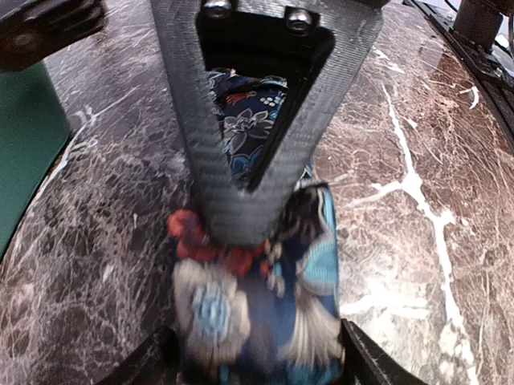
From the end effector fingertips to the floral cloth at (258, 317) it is 4.2 centimetres.
